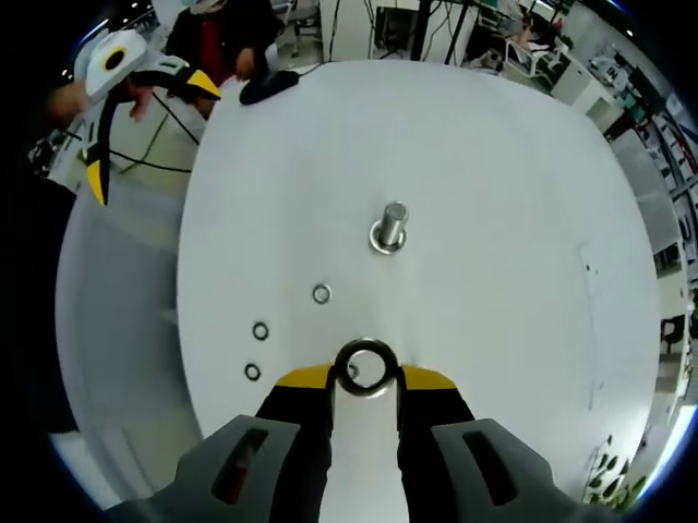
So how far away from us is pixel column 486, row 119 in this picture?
It's about 28.3 cm away.
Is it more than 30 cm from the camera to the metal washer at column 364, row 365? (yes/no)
No.
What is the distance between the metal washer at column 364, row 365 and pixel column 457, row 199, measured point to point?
Estimated: 20.6 cm.
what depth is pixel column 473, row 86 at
About 30.9 cm from the camera.
